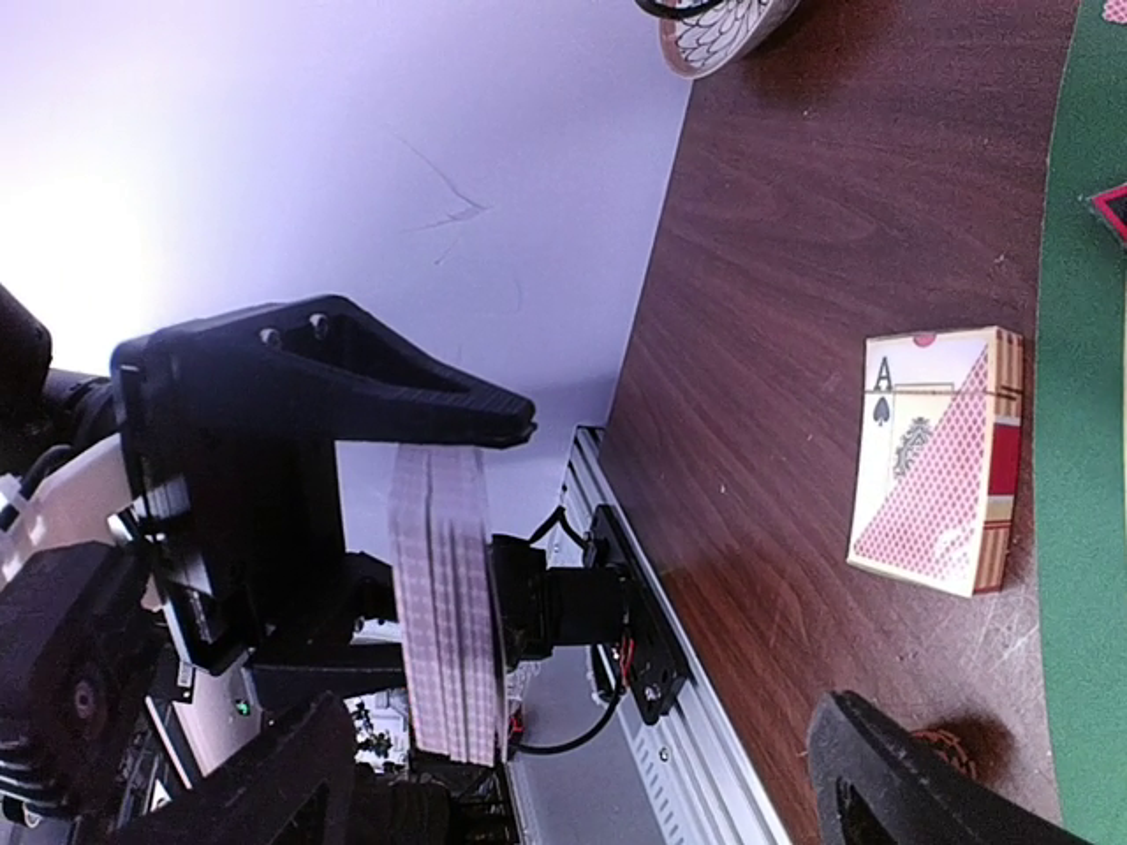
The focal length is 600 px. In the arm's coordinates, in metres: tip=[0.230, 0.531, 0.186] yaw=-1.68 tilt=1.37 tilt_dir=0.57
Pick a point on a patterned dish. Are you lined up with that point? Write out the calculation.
Patterned dish: pixel (722, 27)
Spot straight below the gripper: (1064, 650)
Gap right in the image ~ -0.053 m
Gap up in the image ~ 0.419 m
Image right, in the arm's axes = (cos(yaw), sin(yaw)) = (cos(-1.68), sin(-1.68)) = (-0.109, -0.994)
Image up, in the arm's axes = (-sin(yaw), cos(yaw)) = (0.994, -0.109)
Move = gap right * image right + gap up * image up = -0.053 * (-0.109, -0.994) + 0.419 * (0.994, -0.109) = (0.422, 0.007) m
New position = tip + move = (0.230, 0.531) + (0.422, 0.007) = (0.652, 0.538) m
Distance to move = sqrt(0.422**2 + 0.007**2) = 0.422 m
Lined up (within 0.02 m)? 0.422 >= 0.02, so no
